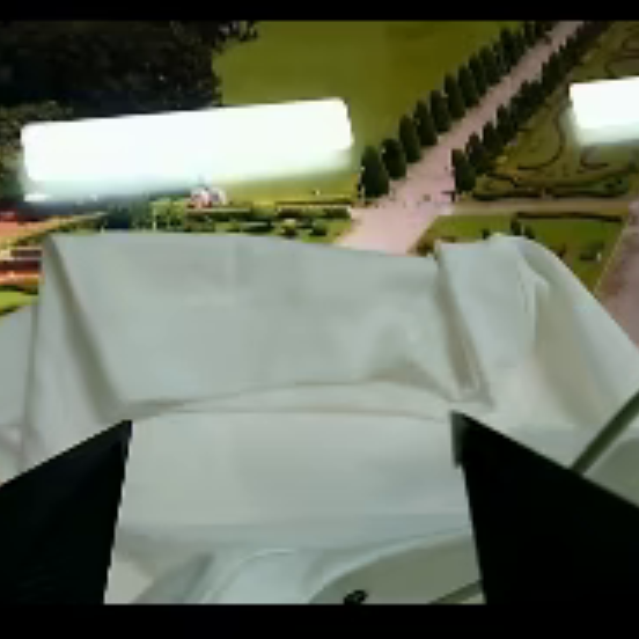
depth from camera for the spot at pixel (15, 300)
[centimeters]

51.7

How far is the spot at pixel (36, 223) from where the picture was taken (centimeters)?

53.1

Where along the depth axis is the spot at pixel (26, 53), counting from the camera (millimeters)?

544

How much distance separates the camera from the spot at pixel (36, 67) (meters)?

0.546

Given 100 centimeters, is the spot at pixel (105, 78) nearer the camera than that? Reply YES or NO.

YES.

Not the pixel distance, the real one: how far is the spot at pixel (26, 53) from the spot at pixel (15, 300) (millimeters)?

167

